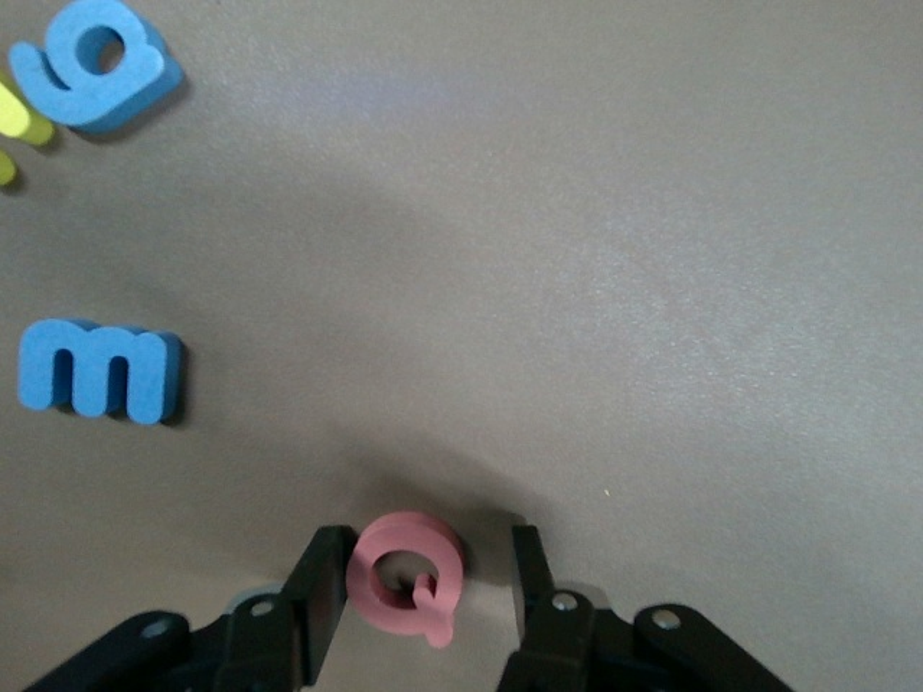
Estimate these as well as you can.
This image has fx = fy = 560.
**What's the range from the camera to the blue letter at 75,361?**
14.0 cm

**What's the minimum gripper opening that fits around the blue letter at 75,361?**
2.3 cm

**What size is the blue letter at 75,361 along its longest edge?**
3.8 cm

